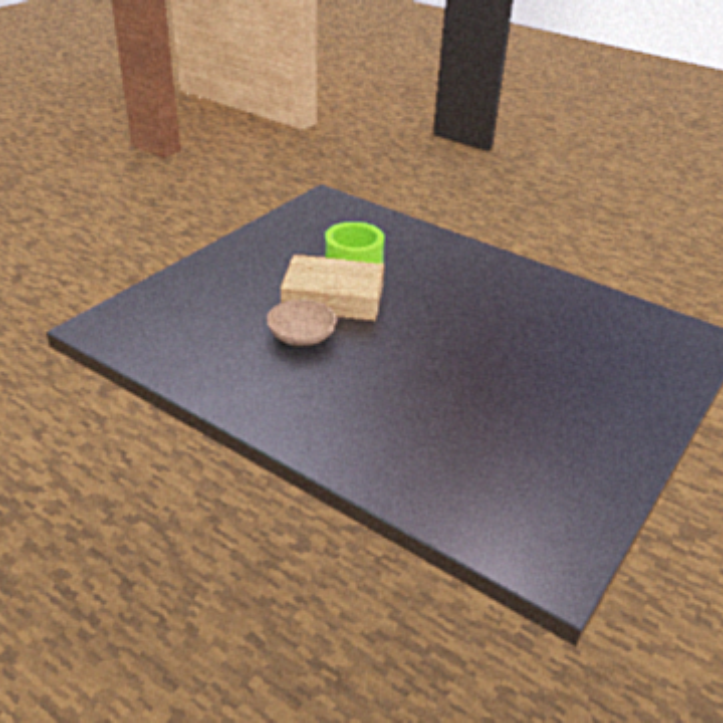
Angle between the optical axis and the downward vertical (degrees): 53 deg
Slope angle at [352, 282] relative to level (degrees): 0 deg
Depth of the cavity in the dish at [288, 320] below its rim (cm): 2.2 cm
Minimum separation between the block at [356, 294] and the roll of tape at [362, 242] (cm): 1.7 cm
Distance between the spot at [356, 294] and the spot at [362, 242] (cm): 19.7 cm
